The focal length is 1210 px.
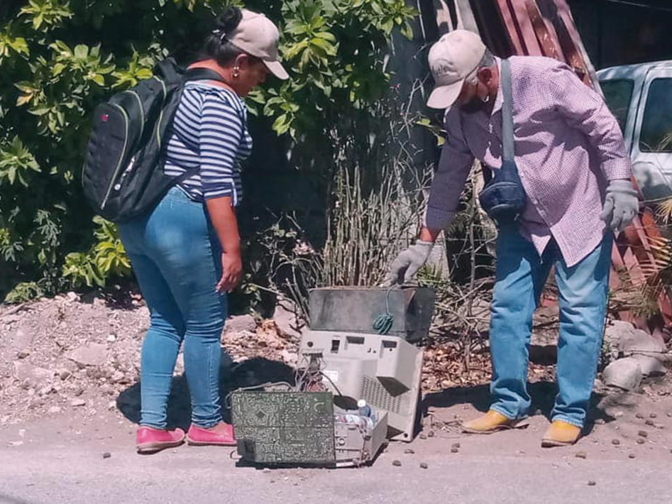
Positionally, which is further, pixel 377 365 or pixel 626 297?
pixel 626 297

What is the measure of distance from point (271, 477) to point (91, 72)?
2.55 metres

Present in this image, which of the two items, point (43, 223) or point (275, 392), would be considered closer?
point (275, 392)

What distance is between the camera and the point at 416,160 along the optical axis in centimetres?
709

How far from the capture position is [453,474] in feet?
15.9

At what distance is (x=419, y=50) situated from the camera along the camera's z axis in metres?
7.29

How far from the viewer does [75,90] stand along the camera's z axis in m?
6.37

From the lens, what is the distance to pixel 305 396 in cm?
466

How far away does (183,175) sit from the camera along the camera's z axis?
191 inches

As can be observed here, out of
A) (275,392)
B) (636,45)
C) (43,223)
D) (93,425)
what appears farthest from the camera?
(636,45)

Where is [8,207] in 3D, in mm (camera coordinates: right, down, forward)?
(-1864, -253, 6857)

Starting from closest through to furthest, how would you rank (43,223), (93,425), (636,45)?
(93,425) → (43,223) → (636,45)

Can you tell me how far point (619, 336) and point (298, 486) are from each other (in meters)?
2.50

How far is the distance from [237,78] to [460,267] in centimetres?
251

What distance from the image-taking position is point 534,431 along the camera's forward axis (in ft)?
17.8

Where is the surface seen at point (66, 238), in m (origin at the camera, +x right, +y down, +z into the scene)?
(-1.56, -0.08, 6.96)

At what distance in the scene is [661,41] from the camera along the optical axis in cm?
1370

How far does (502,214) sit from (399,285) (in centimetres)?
57

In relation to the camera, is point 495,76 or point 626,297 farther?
point 626,297

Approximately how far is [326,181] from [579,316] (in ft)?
7.18

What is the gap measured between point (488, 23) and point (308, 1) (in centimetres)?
147

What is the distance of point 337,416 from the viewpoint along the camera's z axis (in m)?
4.81

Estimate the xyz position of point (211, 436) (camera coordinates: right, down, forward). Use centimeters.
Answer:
(-54, 80, 520)
